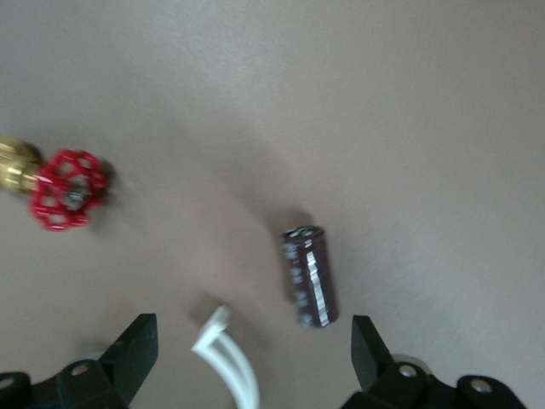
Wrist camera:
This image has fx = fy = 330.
(1) Compute the depth of the capacitor at pixel (x=308, y=274) in camera coordinates. Answer in cm. Answer in JSON.
Solution: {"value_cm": 20.8}
(2) Depth order question: does the surface at (x=370, y=18) come after the surface at (x=118, y=374) going away from the camera? Answer in JSON.
Solution: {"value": true}
(3) Which is closest to the camera between the surface at (x=404, y=288) and the surface at (x=301, y=238)? Answer in JSON.
Solution: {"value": "surface at (x=301, y=238)"}
(4) Depth estimate for the surface at (x=157, y=284), please. Answer in cm. Answer in JSON.
Solution: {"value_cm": 24.0}
(5) Is the camera more than 12 cm away from the surface at (x=464, y=87)? Answer in JSON.
Solution: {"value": true}
